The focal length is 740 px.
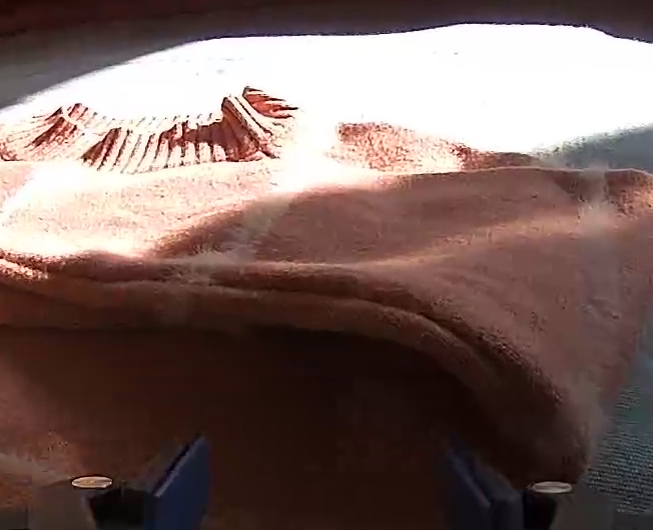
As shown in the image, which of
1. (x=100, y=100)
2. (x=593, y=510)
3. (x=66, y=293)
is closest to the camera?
(x=593, y=510)

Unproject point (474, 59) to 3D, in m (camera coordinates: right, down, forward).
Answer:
(0.092, -0.129, 0.450)

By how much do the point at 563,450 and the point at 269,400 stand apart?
0.276 feet

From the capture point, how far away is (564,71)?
1.393ft

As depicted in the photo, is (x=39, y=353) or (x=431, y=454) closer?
(x=431, y=454)

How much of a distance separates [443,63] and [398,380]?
0.980 feet

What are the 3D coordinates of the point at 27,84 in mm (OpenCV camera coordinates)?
(-245, -149, 568)

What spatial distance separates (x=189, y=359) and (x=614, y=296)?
13.1cm

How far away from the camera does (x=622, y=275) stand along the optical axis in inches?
8.75

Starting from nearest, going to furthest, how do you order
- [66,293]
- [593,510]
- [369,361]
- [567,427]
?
[593,510] < [567,427] < [369,361] < [66,293]

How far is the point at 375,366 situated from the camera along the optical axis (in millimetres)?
206

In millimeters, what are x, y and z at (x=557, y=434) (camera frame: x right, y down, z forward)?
(51, 37, 156)

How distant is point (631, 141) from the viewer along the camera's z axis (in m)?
0.344

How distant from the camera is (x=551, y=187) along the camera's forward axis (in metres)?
0.258

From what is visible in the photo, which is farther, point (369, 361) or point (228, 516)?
point (369, 361)

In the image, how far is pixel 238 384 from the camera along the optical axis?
0.697ft

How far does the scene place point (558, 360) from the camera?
6.76 inches

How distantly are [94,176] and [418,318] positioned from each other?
0.244 metres

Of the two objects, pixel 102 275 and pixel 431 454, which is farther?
pixel 102 275

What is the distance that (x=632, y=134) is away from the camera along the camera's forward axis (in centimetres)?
34.9

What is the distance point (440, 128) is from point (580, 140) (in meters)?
0.071

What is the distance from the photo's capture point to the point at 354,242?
0.223 meters

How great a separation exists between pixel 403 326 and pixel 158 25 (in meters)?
0.556
